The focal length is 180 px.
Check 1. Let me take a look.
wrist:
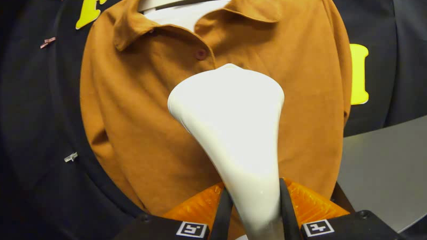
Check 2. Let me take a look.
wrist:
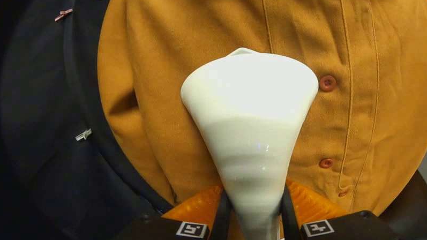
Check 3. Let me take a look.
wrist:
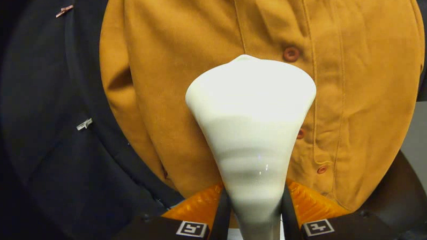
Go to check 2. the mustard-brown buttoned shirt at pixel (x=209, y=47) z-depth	12.5 centimeters
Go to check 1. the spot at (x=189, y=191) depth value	26.0 centimeters
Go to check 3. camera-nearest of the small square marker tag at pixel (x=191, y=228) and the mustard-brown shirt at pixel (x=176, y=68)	The small square marker tag
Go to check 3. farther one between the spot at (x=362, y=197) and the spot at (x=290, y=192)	The spot at (x=362, y=197)
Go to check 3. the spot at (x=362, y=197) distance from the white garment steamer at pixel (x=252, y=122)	26.5 centimeters
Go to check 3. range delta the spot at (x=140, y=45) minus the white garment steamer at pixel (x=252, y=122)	4.0 centimeters
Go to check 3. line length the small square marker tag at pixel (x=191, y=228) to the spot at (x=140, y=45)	18.1 centimeters
